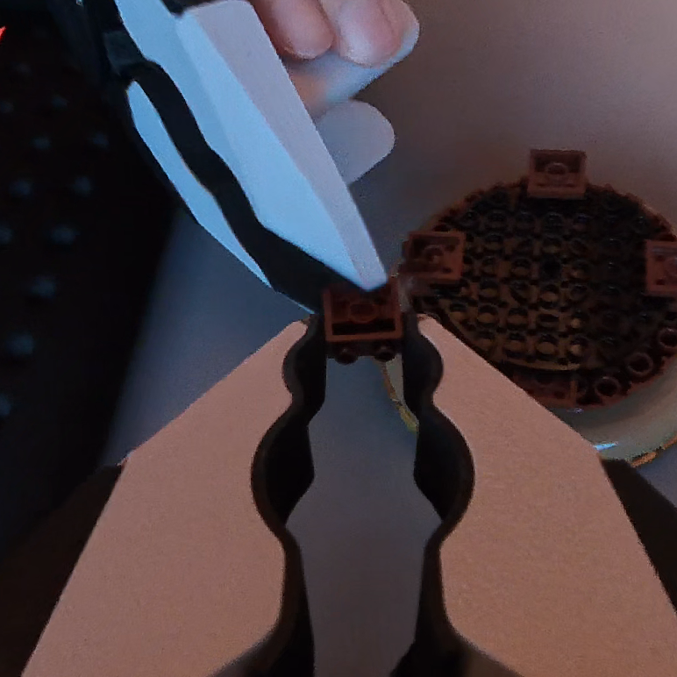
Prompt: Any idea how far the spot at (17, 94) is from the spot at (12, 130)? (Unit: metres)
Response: 0.020 m.

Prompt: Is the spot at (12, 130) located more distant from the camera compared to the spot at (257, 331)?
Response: Yes.

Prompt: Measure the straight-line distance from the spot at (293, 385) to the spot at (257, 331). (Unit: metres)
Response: 0.130 m.

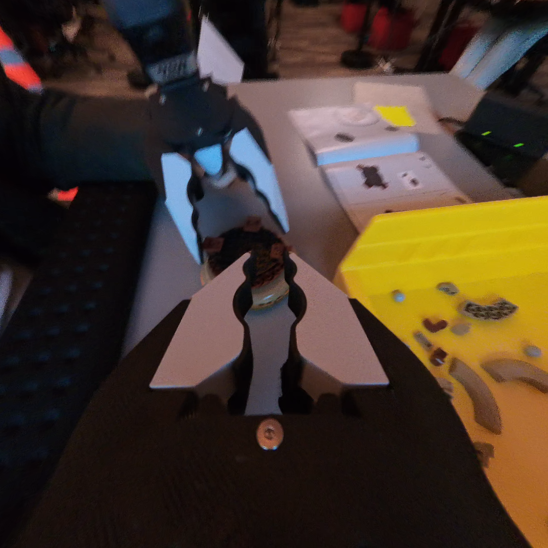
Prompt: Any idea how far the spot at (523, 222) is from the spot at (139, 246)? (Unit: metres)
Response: 0.362 m.

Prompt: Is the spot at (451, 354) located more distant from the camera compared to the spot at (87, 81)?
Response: No.

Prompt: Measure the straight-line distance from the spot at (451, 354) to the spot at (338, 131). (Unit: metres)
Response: 0.394 m.

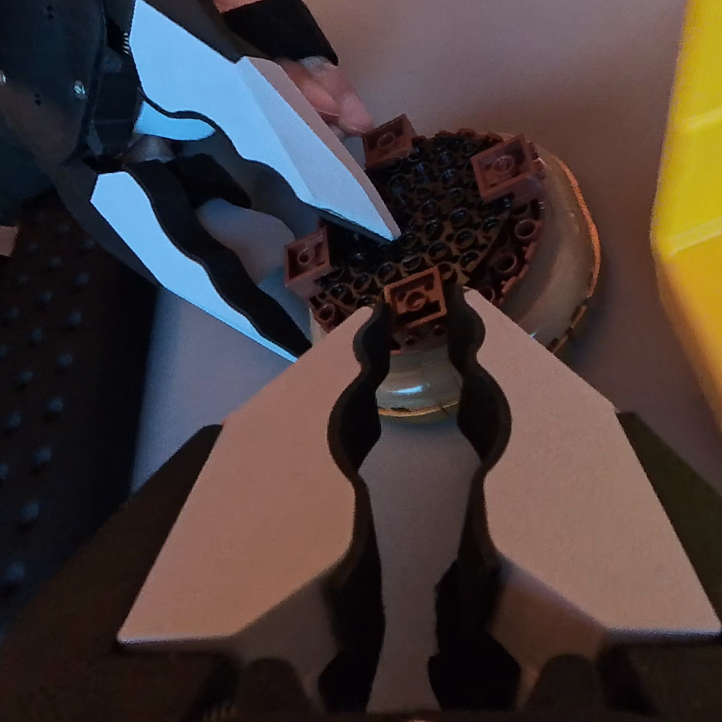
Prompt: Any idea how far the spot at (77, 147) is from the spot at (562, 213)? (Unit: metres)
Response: 0.165 m.

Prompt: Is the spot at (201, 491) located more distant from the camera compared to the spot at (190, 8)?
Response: No.

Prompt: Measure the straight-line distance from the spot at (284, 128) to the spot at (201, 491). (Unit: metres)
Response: 0.117 m.

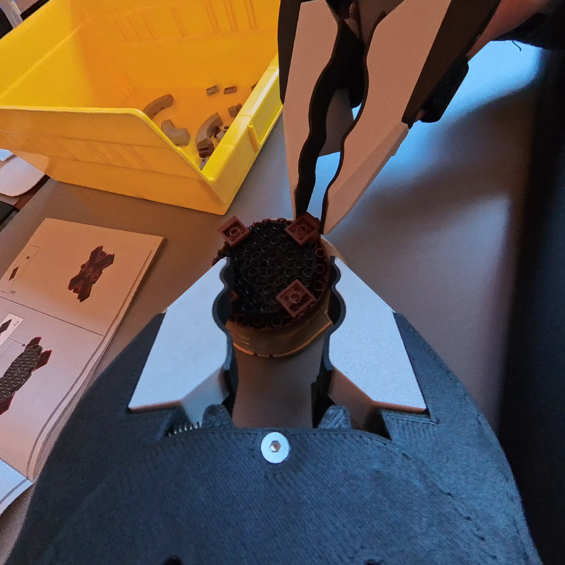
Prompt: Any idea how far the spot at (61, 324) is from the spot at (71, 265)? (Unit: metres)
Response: 0.062 m.

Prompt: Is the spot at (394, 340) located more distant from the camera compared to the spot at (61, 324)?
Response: No.

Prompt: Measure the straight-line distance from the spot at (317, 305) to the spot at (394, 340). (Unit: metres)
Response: 0.062 m.

